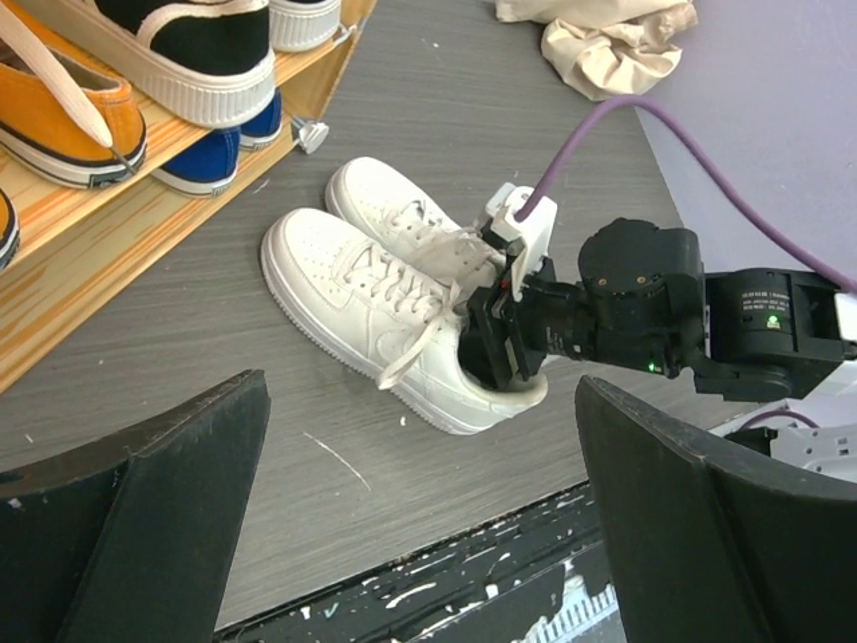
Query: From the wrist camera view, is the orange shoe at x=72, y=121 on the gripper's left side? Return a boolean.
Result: True
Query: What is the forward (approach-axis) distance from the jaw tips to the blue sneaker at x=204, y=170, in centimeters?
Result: Approx. 29.6cm
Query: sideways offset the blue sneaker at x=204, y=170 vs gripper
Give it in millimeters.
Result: Left: 189mm
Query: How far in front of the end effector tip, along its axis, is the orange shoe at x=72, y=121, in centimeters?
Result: Approx. 15.4cm
